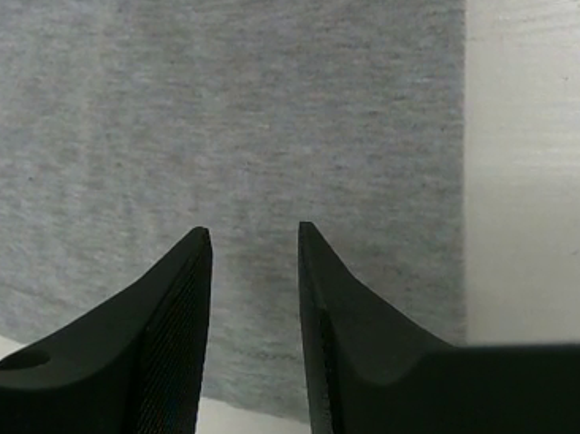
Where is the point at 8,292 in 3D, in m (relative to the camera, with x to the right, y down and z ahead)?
(-0.111, 0.030, 0.247)

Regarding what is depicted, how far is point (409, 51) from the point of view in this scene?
0.163 meters

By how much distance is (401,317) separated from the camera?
93 mm

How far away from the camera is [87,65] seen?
21.1 centimetres

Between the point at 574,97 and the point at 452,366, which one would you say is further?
the point at 574,97

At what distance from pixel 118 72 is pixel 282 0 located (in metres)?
0.065

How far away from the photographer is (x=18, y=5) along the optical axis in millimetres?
221

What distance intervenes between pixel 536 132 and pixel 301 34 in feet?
0.226

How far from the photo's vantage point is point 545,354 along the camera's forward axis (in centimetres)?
3.5

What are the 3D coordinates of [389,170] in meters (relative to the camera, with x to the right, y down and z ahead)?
(0.027, -0.013, 0.171)

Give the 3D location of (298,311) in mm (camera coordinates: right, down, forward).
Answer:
(2, 28, 191)

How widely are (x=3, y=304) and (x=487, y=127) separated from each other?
0.646ft

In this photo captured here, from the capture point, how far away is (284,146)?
7.22 inches

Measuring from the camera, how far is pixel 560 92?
14.9cm

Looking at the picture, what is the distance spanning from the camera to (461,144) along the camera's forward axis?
0.161 meters

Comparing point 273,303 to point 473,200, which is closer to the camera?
point 473,200

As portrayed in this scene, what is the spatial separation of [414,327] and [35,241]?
0.186 m

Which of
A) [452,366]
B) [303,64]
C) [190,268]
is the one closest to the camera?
[452,366]

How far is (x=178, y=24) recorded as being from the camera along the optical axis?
0.631 feet

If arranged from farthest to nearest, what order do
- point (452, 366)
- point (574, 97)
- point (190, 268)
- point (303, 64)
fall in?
point (303, 64), point (574, 97), point (190, 268), point (452, 366)

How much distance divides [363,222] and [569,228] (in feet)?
0.173

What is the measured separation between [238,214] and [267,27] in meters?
0.058

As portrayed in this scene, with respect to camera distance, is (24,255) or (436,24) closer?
(436,24)
